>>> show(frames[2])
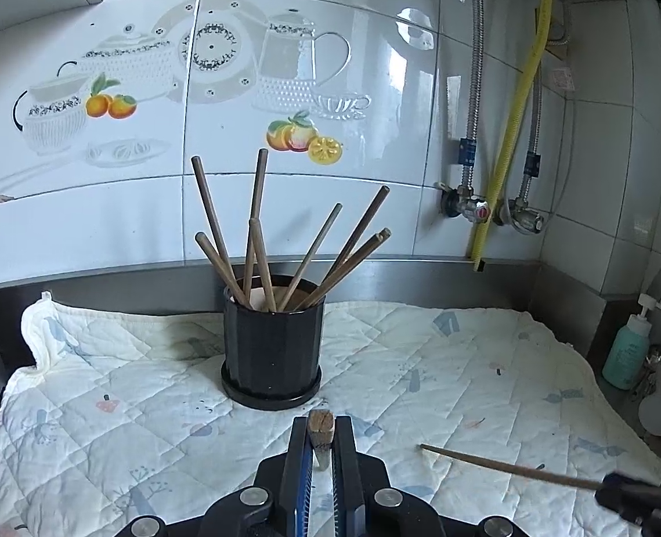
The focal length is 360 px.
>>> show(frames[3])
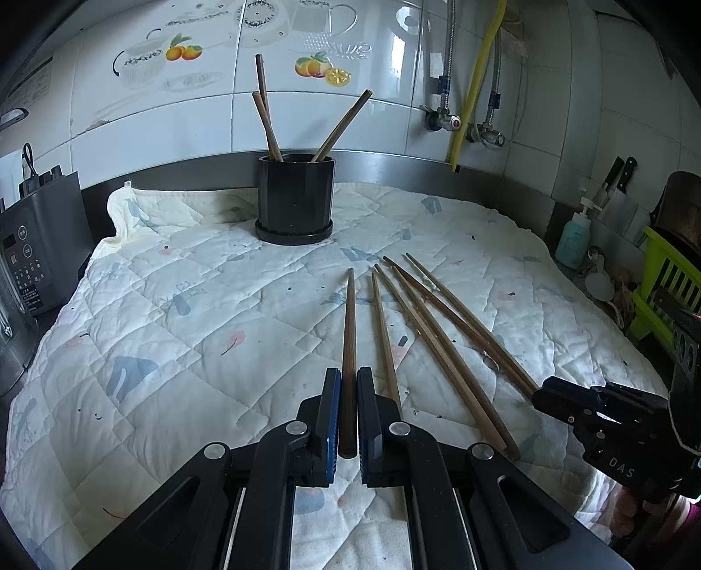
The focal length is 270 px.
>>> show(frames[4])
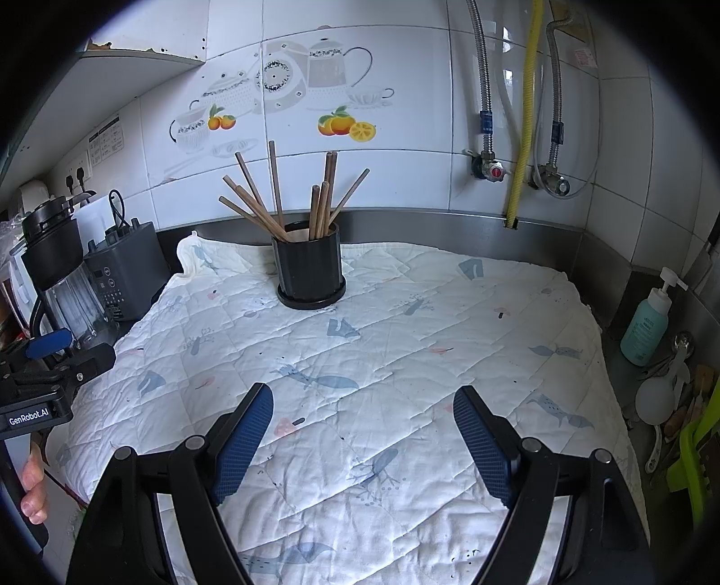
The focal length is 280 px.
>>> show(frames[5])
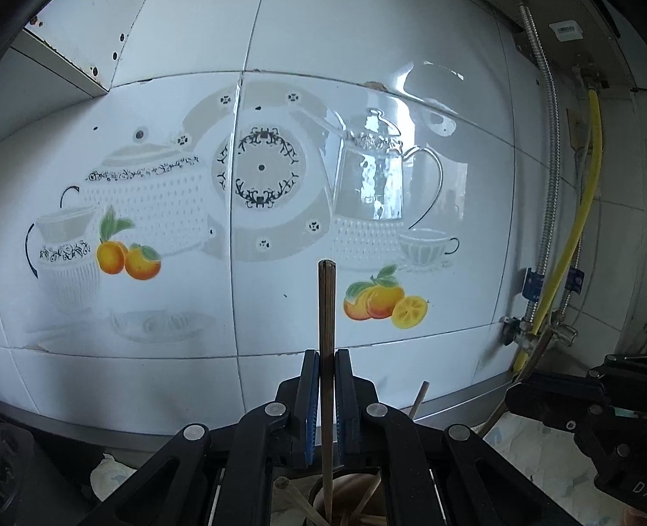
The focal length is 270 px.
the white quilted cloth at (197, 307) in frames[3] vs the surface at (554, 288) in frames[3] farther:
The surface at (554, 288) in frames[3].
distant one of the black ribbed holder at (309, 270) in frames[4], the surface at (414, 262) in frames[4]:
The surface at (414, 262) in frames[4].
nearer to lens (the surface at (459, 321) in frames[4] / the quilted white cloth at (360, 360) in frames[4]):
The quilted white cloth at (360, 360) in frames[4].
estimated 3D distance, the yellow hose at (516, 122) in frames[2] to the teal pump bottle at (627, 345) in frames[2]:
40.0cm.
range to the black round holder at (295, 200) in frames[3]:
31.5cm.
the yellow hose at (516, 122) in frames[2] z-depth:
46.5cm.
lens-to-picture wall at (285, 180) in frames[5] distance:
20.6cm.
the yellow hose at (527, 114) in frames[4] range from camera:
31.0cm.
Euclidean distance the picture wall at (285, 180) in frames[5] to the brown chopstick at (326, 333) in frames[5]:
13.7cm.
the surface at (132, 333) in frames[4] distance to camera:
37.1cm.
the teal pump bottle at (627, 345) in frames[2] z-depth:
43.0cm.
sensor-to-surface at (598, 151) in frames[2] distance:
50.4cm.
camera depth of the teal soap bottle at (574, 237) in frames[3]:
41.6cm.
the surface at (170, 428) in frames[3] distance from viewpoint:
12.9cm.
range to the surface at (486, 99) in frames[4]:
31.3cm.
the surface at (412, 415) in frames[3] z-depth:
16.2cm.
